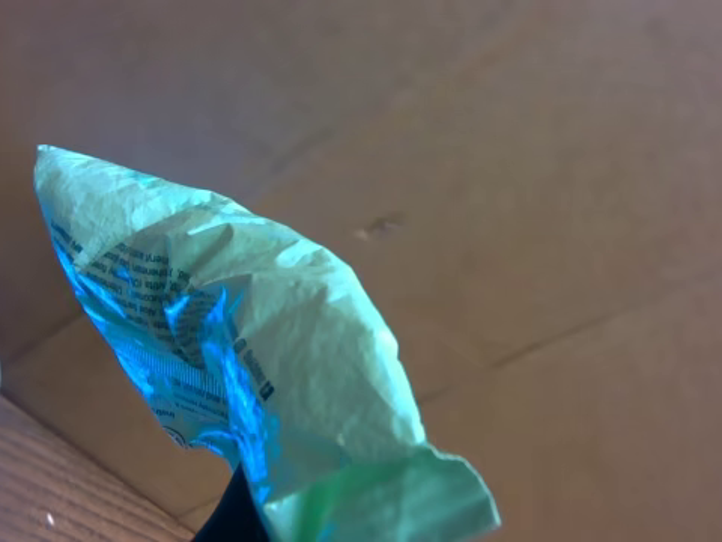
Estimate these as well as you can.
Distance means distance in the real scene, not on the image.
**Could you work out the distance between the spot at (x=27, y=360) and the spot at (x=199, y=133)?**
About 6.8 in

**Going by depth from the camera, is the spot at (x=36, y=89) the nearer one relative to the crumpled teal packet at pixel (x=235, y=347)? Answer yes or no.**
No

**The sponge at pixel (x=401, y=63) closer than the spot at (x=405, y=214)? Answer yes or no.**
Sponge not found

**Checking: how far is the spot at (x=539, y=265) from my camera right now?**
About 8.8 in

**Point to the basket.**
No basket visible

